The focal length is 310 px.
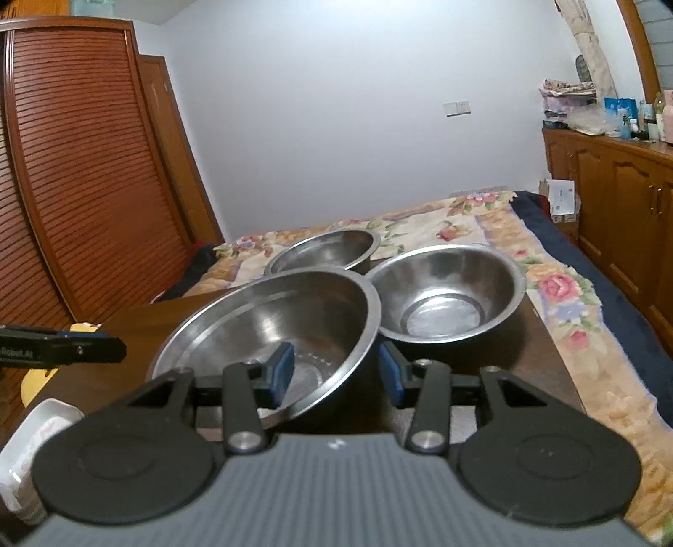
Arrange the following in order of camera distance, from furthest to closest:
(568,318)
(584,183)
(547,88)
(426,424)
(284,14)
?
(284,14)
(547,88)
(584,183)
(568,318)
(426,424)

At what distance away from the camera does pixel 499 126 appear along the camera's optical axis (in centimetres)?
173.5

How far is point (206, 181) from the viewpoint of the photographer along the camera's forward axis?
7.724ft

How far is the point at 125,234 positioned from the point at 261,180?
54.36 inches

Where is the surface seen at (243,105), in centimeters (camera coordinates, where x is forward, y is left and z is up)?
(200.6, 71.0, 126.3)

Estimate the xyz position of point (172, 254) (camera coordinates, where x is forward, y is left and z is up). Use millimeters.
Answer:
(1303, 775, 90)

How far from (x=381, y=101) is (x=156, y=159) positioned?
1.45 m

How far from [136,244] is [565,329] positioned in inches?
57.01

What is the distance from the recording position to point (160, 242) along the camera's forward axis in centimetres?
122.9

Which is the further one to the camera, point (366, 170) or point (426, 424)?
point (366, 170)

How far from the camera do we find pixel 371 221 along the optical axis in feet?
4.62

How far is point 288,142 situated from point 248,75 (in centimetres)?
63.5

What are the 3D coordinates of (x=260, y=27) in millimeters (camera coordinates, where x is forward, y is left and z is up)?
(1687, 568, 1810)

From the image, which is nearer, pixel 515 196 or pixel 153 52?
pixel 515 196

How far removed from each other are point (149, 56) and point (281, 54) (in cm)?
110.1

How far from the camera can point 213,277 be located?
4.089 ft

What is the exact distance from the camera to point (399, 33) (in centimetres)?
158.0

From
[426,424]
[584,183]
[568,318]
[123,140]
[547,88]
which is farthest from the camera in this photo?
[547,88]

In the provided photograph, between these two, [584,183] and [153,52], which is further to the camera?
[153,52]

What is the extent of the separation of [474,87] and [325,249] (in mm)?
1987

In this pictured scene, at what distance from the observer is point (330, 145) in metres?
2.05

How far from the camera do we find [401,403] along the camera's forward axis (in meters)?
0.09

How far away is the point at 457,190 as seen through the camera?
2.01 m
